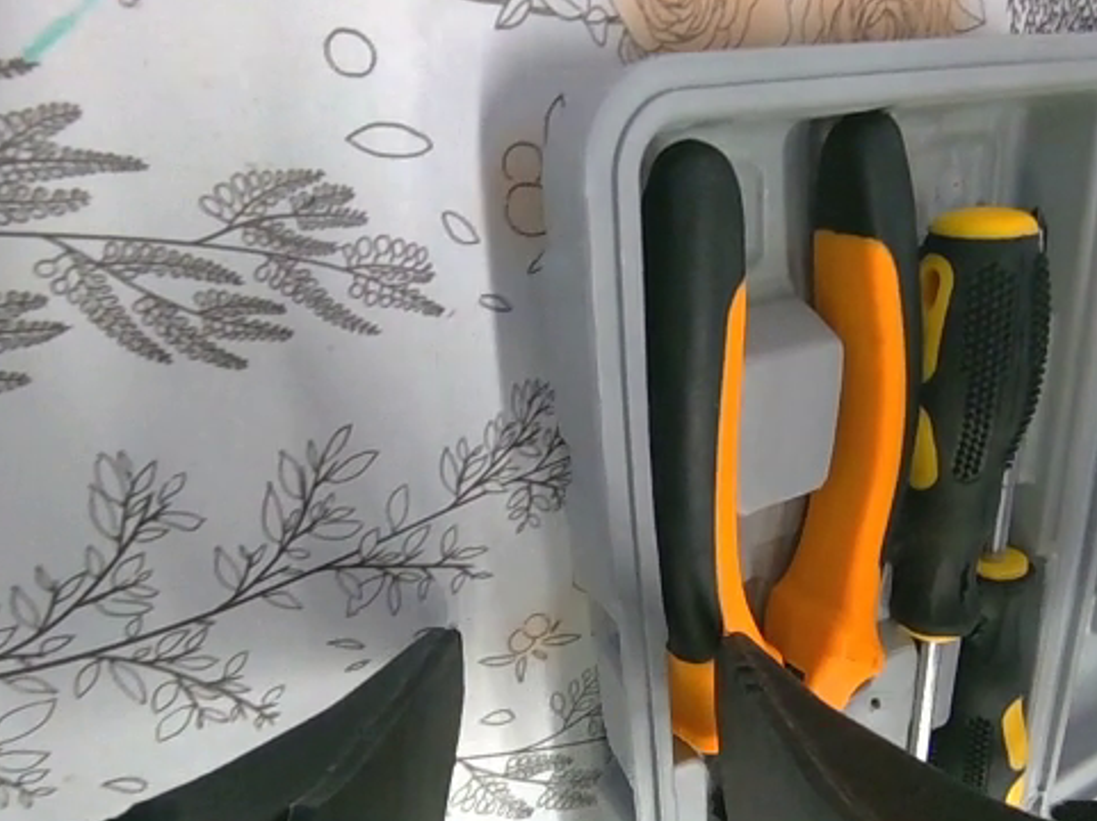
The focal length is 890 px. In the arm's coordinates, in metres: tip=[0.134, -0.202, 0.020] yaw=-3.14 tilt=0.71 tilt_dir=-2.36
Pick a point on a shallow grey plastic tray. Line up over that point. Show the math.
Shallow grey plastic tray: at (1027, 122)
Where the gripper would land: (582, 649)
Error right in the picture ≈ 0.095 m
Error up in the picture ≈ 0.083 m
Picture right, in the arm's axes = (cos(yaw), sin(yaw)) = (cos(-3.14), sin(-3.14)) = (-1.000, -0.002)
Picture up, in the arm's axes = (-sin(yaw), cos(yaw)) = (0.002, -1.000)
Move = error right × picture right + error up × picture up = 0.095 × (-1.000, -0.002) + 0.083 × (0.002, -1.000) = (-0.095, -0.083) m
New position = tip + move = (0.134, -0.202) + (-0.095, -0.083) = (0.039, -0.285) m
Distance to move = √((-0.095)² + (-0.083)²) = 0.126 m
Already lined up (within 0.02 m)? 0.126 ≥ 0.02, so no
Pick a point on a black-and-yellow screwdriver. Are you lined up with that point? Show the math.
Black-and-yellow screwdriver: at (981, 258)
Where the gripper would land: (582, 649)
Error right in the picture ≈ 0.069 m
Error up in the picture ≈ 0.061 m
Picture right, in the arm's axes = (cos(yaw), sin(yaw)) = (cos(-3.14), sin(-3.14)) = (-1.000, -0.002)
Picture up, in the arm's axes = (-sin(yaw), cos(yaw)) = (0.002, -1.000)
Move = error right × picture right + error up × picture up = 0.069 × (-1.000, -0.002) + 0.061 × (0.002, -1.000) = (-0.069, -0.061) m
New position = tip + move = (0.134, -0.202) + (-0.069, -0.061) = (0.065, -0.263) m
Distance to move = √((-0.069)² + (-0.061)²) = 0.092 m
Lined up (within 0.02 m)? 0.092 ≥ 0.02, so no
